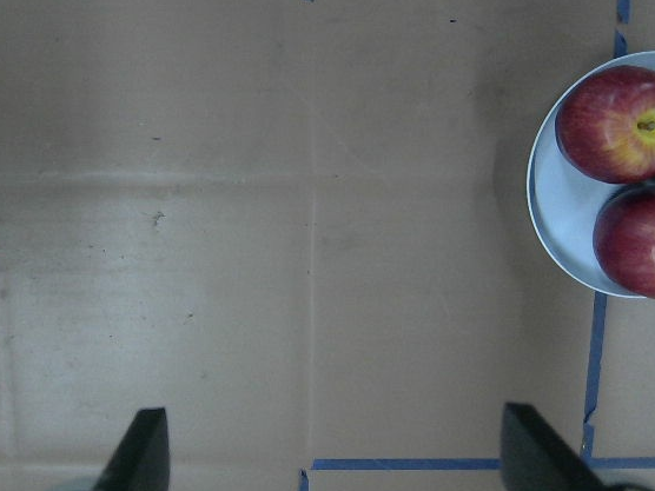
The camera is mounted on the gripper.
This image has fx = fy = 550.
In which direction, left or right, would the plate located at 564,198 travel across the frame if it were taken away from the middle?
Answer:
right
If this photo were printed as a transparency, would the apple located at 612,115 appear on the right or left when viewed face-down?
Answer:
left
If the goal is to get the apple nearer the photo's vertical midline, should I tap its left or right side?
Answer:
right
